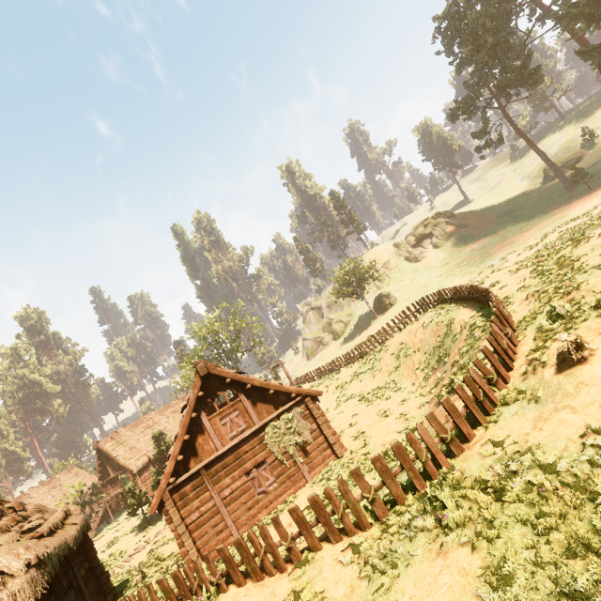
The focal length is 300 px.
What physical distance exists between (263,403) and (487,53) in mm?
51843

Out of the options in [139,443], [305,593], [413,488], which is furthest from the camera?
[139,443]

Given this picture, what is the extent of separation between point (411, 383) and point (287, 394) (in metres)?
8.71

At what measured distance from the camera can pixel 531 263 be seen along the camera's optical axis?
16.3m

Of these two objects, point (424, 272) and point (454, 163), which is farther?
point (454, 163)

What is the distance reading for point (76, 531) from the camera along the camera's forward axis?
11.3 meters

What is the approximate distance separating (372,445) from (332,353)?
3276 centimetres

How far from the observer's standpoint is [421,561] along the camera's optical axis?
5.55 m

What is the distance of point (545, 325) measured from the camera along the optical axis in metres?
9.53

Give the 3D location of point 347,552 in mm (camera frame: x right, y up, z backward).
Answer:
(1091, -5798, -6910)

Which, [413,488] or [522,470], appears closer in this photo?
[522,470]

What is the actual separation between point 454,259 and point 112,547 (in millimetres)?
50273

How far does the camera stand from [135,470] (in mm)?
31250

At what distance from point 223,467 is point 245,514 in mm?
2297

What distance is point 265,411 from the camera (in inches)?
620

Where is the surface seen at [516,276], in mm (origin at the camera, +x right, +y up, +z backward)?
(11878, 1320, -16562)

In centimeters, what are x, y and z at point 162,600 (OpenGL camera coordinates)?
(-413, -902, -903)

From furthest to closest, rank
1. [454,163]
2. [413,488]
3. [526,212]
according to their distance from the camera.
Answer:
[454,163], [526,212], [413,488]

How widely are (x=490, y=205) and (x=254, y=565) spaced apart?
221 ft

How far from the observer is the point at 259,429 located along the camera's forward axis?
15133mm

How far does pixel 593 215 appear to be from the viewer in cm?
2456

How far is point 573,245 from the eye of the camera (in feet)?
46.4

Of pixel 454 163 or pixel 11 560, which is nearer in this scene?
pixel 11 560
